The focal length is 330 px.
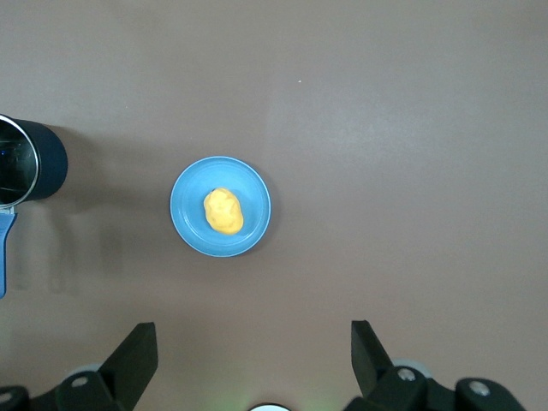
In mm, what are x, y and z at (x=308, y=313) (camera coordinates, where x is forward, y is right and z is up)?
(688, 68, -222)

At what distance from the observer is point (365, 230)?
657 mm

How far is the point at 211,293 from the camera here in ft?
2.283

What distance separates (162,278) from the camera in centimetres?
69.9

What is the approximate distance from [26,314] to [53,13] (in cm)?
63.6

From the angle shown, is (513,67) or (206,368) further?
(206,368)

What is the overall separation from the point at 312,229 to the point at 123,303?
1.438 ft

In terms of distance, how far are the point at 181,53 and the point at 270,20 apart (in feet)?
0.591

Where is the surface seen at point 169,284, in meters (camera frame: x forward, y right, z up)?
(0.700, -0.227, -0.165)

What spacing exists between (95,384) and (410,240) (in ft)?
2.094

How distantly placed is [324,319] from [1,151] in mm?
744

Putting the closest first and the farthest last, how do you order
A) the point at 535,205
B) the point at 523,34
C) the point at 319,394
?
the point at 523,34, the point at 535,205, the point at 319,394

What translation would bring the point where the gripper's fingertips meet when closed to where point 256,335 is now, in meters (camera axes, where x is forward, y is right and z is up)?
(0.539, -0.031, -0.213)

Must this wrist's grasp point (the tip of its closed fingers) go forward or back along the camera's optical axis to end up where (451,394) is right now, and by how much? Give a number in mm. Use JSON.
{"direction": "back", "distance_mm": 63}

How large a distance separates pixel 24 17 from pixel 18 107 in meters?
0.172

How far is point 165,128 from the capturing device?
65.4 centimetres

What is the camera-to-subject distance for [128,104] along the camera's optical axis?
2.139 feet

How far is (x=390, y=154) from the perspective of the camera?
63.3cm

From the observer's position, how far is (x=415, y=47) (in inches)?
23.78

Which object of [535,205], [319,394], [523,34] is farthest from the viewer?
[319,394]

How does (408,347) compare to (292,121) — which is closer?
(292,121)

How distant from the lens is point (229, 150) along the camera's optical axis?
65.2 cm

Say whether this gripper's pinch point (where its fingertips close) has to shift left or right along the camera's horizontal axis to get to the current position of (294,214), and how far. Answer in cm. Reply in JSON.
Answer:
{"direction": "right", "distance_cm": 4.8}

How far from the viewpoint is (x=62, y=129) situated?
66.8 centimetres

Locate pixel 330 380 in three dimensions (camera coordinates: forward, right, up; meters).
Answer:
(0.706, 0.116, -0.373)

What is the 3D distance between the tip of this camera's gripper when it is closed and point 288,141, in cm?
51.5
